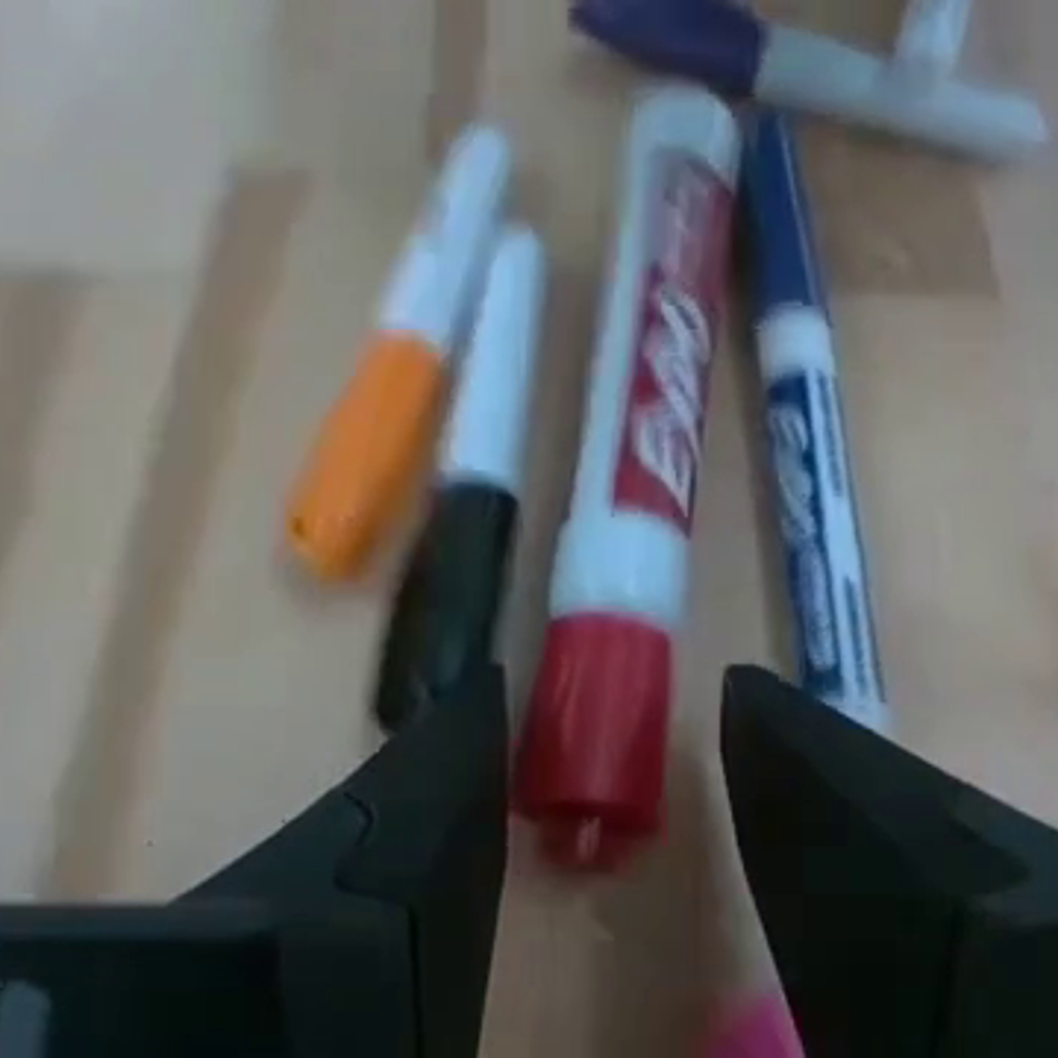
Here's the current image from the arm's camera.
Prompt: From the camera's angle, does the orange-capped marker seen at (365,468) head right if it's pushed at the red-capped marker seen at (589,789)?
Response: yes

Prompt: Does nudging the blue marker seen at (818,512) on its right side, as the camera sees it, move it farther or closer, relative to the red-capped marker seen at (589,789)?
Response: closer

Prompt: If the image were rotated by four quarter turns, would the orange-capped marker seen at (365,468) sit on the left or right?
Response: left

Prompt: If a person has spotted the blue marker seen at (818,512), is looking rightward in the picture the right advice for finding the black-capped marker seen at (445,615)?
Response: no

